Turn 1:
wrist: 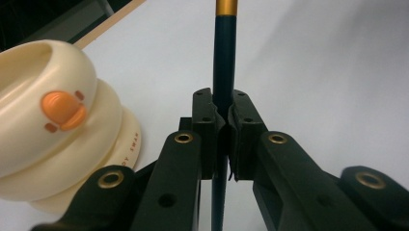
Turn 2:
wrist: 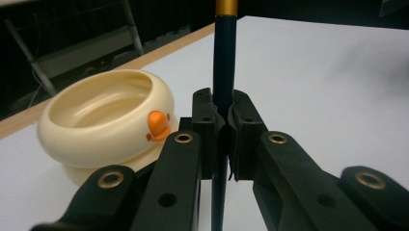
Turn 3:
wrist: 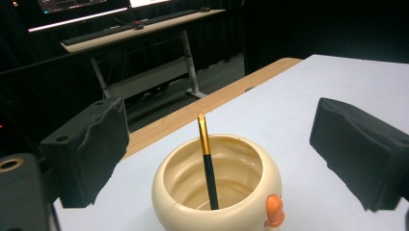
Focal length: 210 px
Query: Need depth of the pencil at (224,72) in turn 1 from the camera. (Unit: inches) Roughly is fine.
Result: 3 inches
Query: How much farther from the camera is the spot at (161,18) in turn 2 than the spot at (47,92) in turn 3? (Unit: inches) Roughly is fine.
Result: 41 inches
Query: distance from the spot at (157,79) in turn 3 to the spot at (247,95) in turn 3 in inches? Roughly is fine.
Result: 58 inches
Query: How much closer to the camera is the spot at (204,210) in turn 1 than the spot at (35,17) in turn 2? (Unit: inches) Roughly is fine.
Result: 46 inches
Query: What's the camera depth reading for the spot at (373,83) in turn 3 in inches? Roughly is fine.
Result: 17 inches
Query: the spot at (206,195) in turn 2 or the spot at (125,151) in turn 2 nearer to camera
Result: the spot at (125,151) in turn 2
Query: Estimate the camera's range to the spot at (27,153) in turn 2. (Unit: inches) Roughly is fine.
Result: 10 inches
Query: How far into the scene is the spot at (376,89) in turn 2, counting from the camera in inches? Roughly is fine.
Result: 12 inches
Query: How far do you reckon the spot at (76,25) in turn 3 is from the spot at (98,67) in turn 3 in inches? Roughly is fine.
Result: 11 inches
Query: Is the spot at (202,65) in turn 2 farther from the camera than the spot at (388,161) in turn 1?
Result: yes
